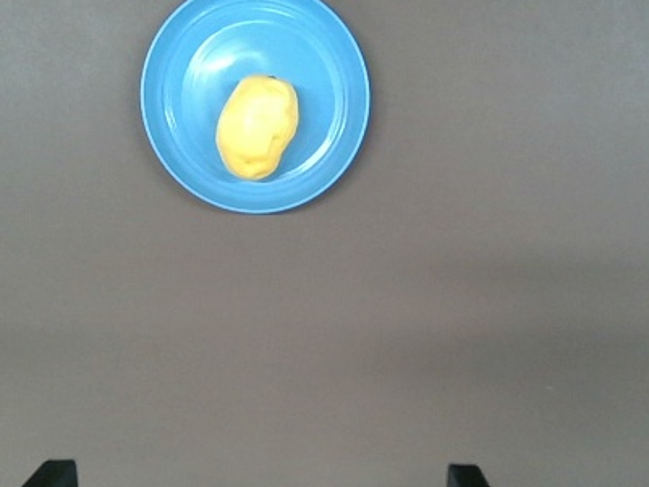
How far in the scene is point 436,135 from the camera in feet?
1.890

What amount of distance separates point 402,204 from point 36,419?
0.420 metres

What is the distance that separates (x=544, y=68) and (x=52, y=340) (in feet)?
1.733

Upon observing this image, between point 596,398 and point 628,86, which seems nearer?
point 628,86

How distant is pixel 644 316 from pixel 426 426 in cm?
23.9

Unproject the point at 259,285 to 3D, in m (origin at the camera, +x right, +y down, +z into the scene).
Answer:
(-0.062, 0.040, 0.597)

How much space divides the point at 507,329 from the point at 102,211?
403mm

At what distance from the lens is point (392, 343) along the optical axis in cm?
61.2

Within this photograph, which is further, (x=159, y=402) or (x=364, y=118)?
(x=159, y=402)

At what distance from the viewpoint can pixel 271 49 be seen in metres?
0.554

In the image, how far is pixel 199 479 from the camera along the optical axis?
633 mm

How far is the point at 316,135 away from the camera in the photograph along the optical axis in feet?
1.859

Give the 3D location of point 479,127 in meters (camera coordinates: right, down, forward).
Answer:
(0.142, -0.106, 0.576)

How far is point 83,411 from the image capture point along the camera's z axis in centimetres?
61.6

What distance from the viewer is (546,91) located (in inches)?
22.52

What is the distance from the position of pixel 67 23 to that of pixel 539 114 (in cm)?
43.1

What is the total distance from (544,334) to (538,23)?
290mm

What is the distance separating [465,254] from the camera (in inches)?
23.53

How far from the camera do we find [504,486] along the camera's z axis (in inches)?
25.36

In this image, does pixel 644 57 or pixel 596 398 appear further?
pixel 596 398

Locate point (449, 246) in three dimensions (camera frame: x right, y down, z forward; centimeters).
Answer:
(11.8, 0.3, 59.6)
